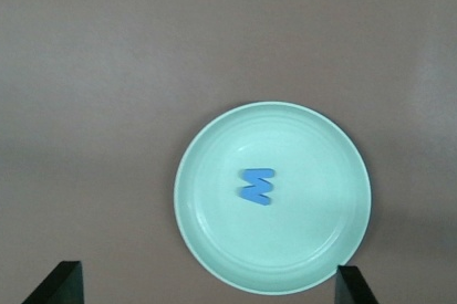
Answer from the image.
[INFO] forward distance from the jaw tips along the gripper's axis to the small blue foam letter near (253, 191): 28.9 cm
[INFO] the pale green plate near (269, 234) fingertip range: 30.3 cm
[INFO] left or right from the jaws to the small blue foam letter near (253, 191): Right
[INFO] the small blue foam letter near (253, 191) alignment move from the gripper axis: Right: 2.8 cm / down: 3.5 cm
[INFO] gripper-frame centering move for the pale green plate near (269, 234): Right: 4.4 cm / down: 8.2 cm
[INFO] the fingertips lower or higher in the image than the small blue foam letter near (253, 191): Lower
